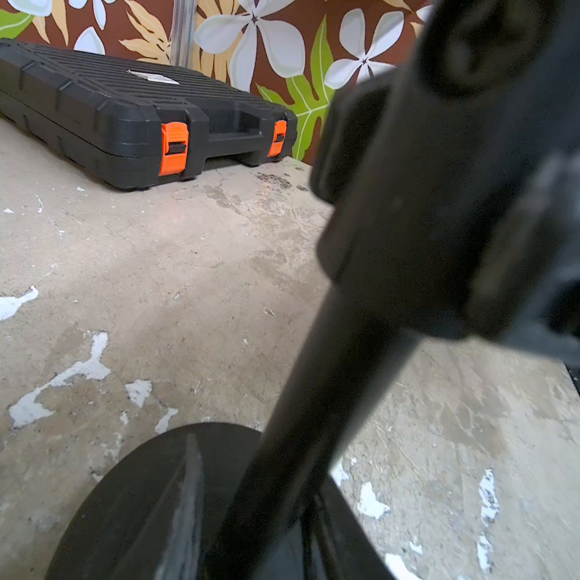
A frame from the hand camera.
How far the fingers are from the tool case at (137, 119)? Use a full sentence.
Answer: The distance separating the tool case from the fingertips is 12.0 inches.
